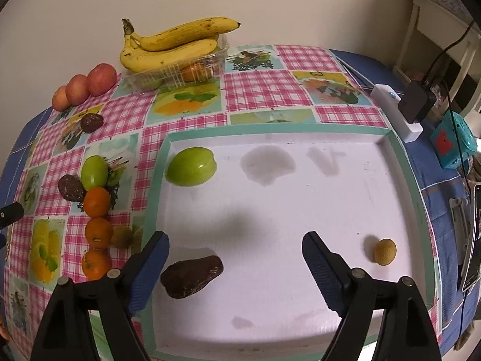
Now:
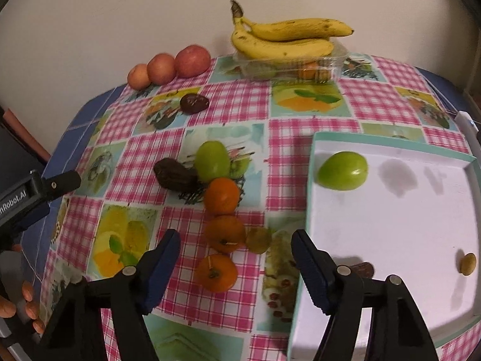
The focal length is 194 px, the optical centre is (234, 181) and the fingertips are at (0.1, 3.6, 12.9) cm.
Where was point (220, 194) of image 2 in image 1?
[90, 201]
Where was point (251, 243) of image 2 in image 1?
[113, 239]
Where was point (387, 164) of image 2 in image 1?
[255, 152]
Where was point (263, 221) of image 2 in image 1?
[129, 220]
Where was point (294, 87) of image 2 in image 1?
[176, 91]
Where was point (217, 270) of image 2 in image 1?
[90, 262]
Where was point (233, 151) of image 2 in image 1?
[114, 161]
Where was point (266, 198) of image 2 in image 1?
[132, 200]
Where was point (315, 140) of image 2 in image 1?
[168, 142]
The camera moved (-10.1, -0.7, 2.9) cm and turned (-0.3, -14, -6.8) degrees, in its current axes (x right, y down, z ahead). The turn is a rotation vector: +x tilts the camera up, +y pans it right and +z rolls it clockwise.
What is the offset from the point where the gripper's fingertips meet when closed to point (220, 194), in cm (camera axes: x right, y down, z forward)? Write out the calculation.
In image 1: (90, 201)
Lens distortion: too large to triangulate
Depth ≈ 17.5 cm
Right of the camera = (x - centre x) · depth / focal length = (220 - 234) · 17.5 / 194 = -1.3 cm
Down from the camera = (y - centre y) · depth / focal length = (194 - 181) · 17.5 / 194 = 1.2 cm
From the fingertips = (right, down, depth) - fingertips = (-1.3, 1.2, 17.5) - (0.1, 3.6, 12.9) = (-1.4, -2.4, 4.6) cm
If I closed now, would that point be between the fingertips? no
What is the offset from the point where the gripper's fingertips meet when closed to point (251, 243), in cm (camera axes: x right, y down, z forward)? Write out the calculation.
In image 1: (113, 239)
Lens distortion: too large to triangulate
Depth ≈ 15.9 cm
Right of the camera = (x - centre x) · depth / focal length = (251 - 234) · 15.9 / 194 = 1.4 cm
Down from the camera = (y - centre y) · depth / focal length = (243 - 181) · 15.9 / 194 = 5.1 cm
From the fingertips = (right, down, depth) - fingertips = (1.4, 5.1, 15.9) - (0.1, 3.6, 12.9) = (1.3, 1.5, 3.0) cm
If I closed now, would that point be between the fingertips? no
